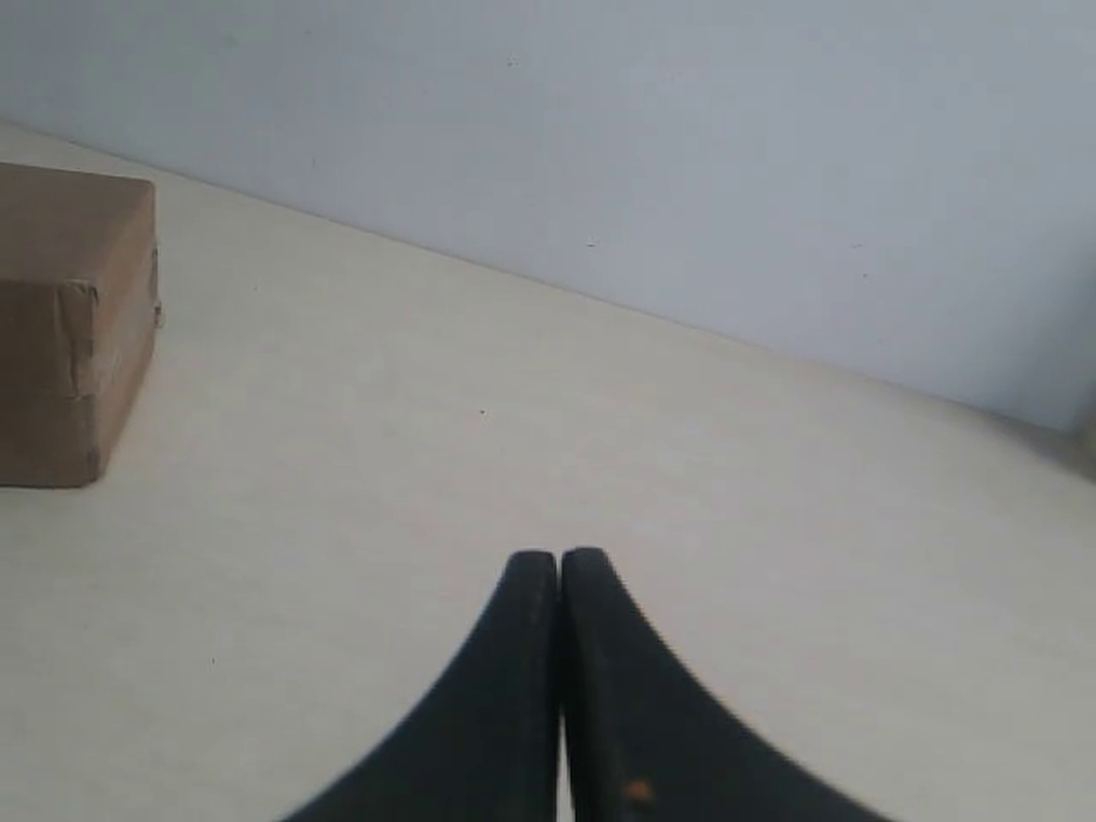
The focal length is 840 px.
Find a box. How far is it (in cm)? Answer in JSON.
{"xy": [71, 327], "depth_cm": 34.5}
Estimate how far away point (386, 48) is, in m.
0.632
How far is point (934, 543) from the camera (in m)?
0.499
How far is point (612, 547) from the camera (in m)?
0.435
